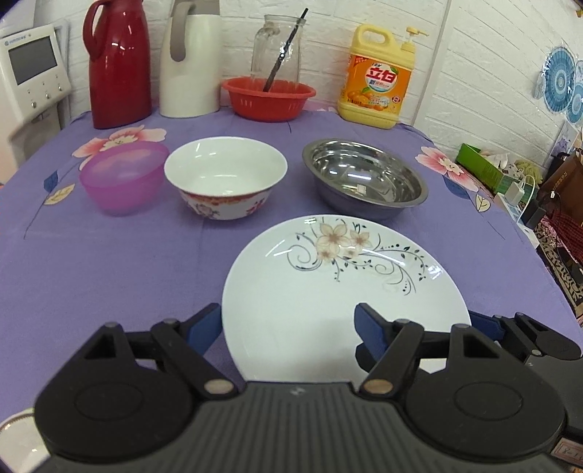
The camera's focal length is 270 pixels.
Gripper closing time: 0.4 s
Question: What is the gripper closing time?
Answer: The gripper closing time is 0.4 s.

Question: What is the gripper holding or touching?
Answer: A white plate with a floral design

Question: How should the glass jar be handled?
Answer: Grip it gently and keep it upright, since glass can break and there is a utensil standing inside.

Question: What depth does the camera see the flowered plate at (328,291) at, in inches?
Answer: 8.2 in

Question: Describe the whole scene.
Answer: A table with a purple floral cloth holds several bowls and dishes, with a black gripper in the foreground. Behind them stand two tall jugs, a glass jar in a red-orange basin and a yellow pump bottle. A white brick wall is in the background.

Question: how much farther is the point at (350,119) compared to the porcelain bowl at (226,178)
Report lengths in inches.
Answer: 11.0 in

